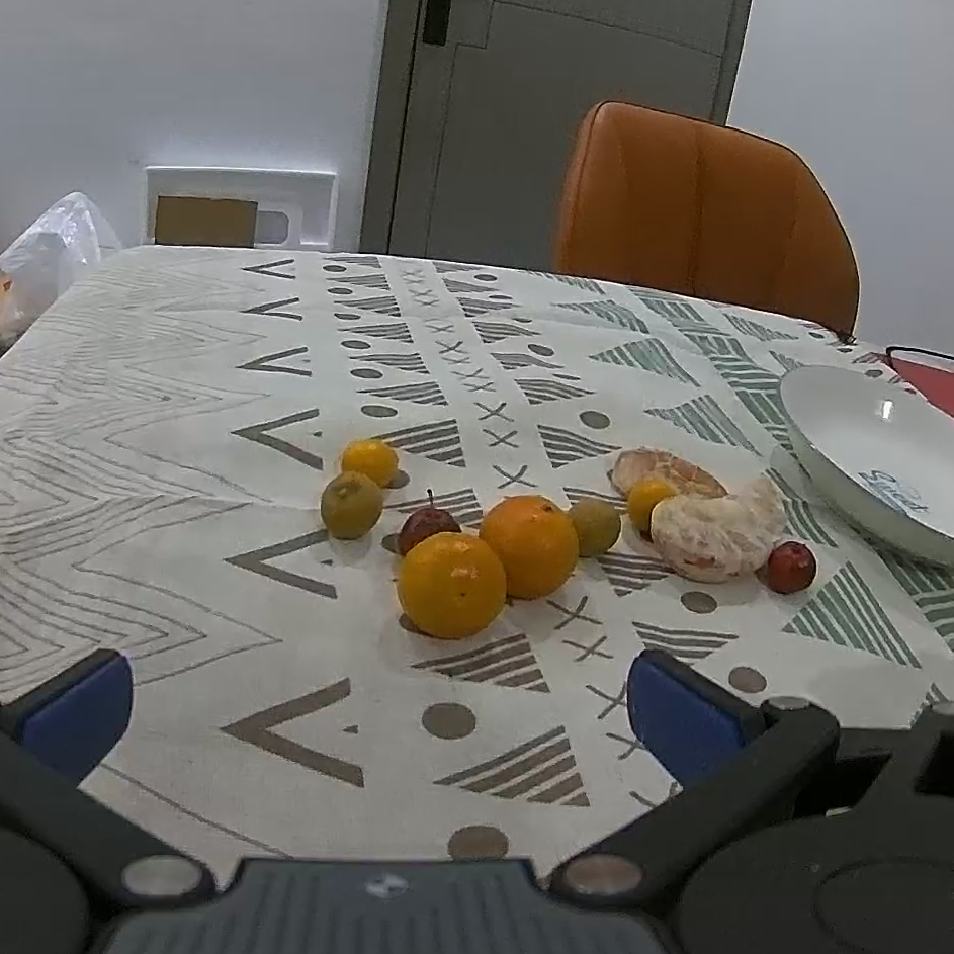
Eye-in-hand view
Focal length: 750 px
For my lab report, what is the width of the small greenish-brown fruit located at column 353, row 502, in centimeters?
I'd say 2.7 centimeters.
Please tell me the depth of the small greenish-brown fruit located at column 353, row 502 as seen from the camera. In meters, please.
0.309 meters or so.
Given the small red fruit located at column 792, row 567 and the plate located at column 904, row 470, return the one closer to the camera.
Looks like the small red fruit.
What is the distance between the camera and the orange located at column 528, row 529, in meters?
I'd estimate 0.290 meters.
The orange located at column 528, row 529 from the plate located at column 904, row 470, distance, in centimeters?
It comes to 33.3 centimeters.
